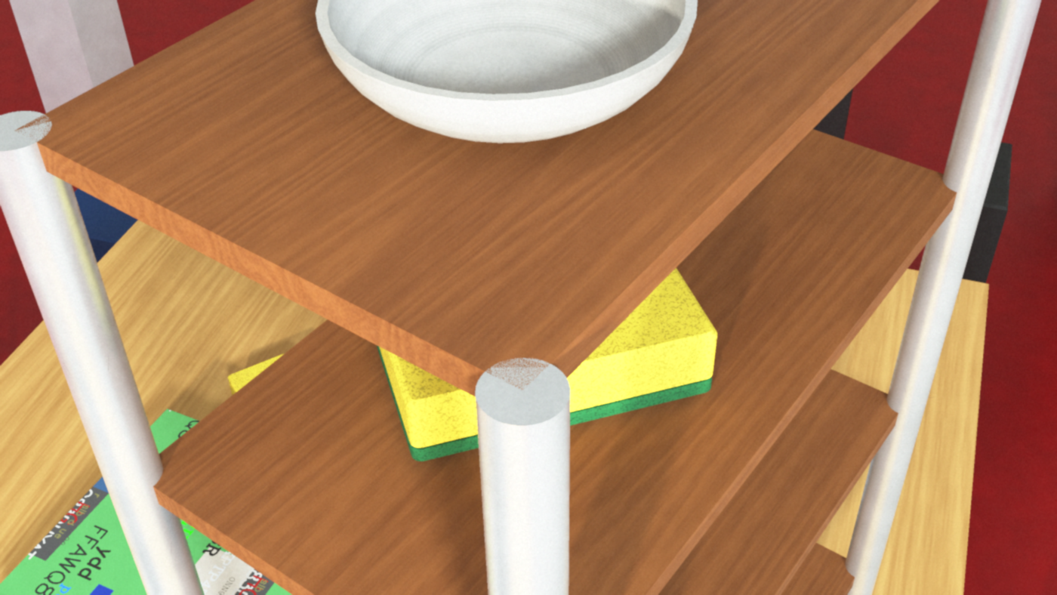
Q: Is the bowl at column 505, row 60 at a shallower depth than point column 226, row 555?
1) Yes 2) No
A: 1) Yes
Q: Point column 436, row 343: more than 10 cm from the lens or not?
1) No 2) Yes
A: 2) Yes
Q: Work out how far point column 881, row 420 is from the bowl at column 505, row 60.
1) 77.4 cm 2) 35.8 cm
A: 2) 35.8 cm
Q: I'd like the distance from the camera to point column 881, row 420.
1) 61.8 cm 2) 113.6 cm
A: 1) 61.8 cm
Q: Is point column 1013, row 54 at less than 20 cm from the camera?
1) No 2) Yes
A: 1) No
Q: Compute the depth difference, point column 27, row 569 minus point column 633, row 174.
1) 99.3 cm 2) 52.8 cm
A: 2) 52.8 cm
